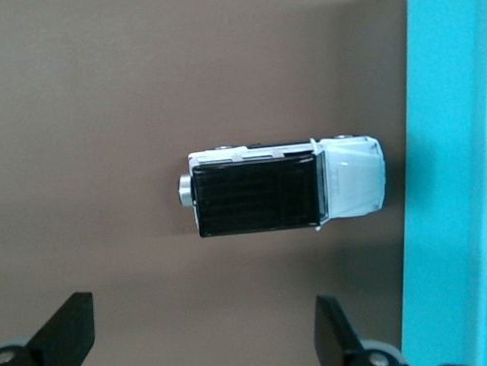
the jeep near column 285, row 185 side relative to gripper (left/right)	right
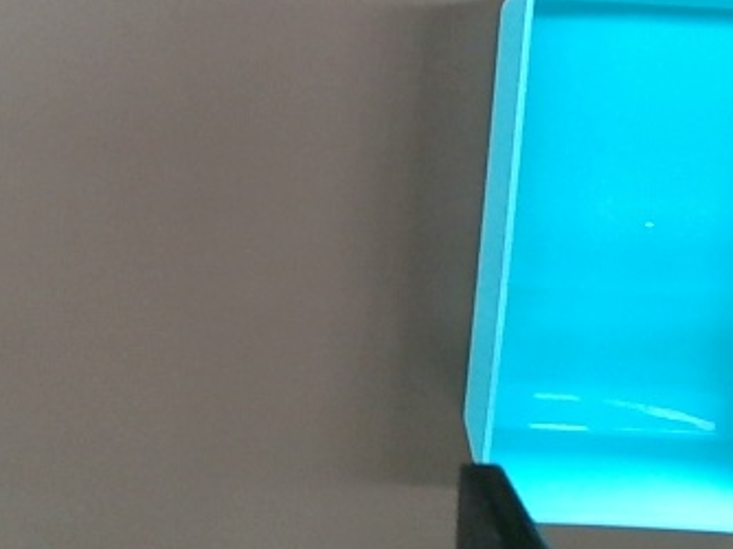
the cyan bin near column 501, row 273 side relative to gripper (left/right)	right
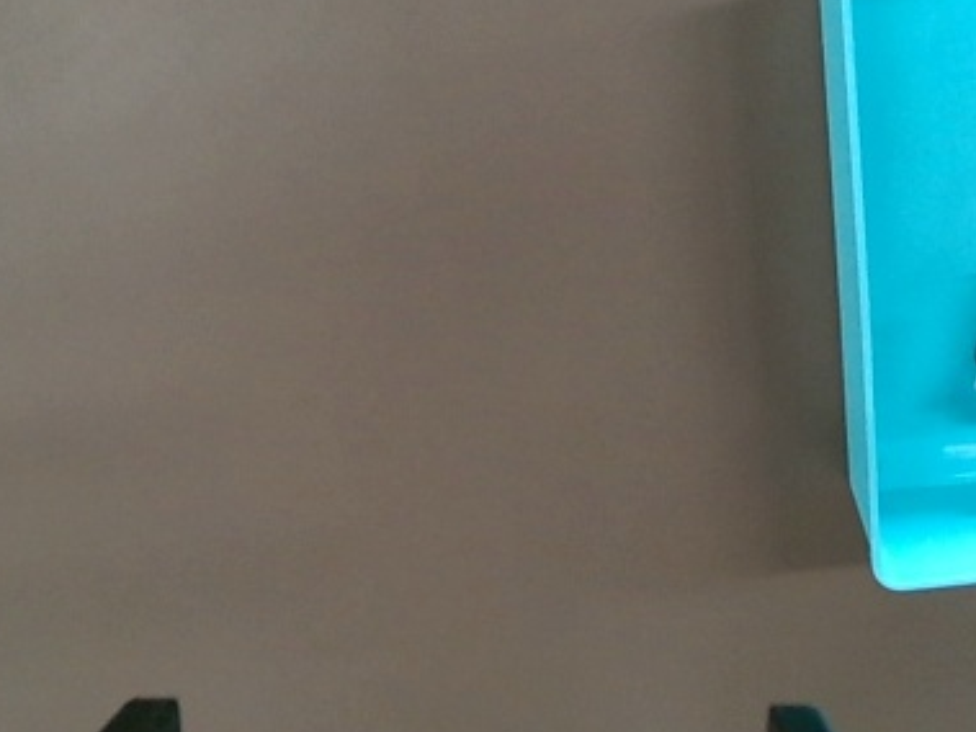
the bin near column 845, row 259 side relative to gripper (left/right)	right
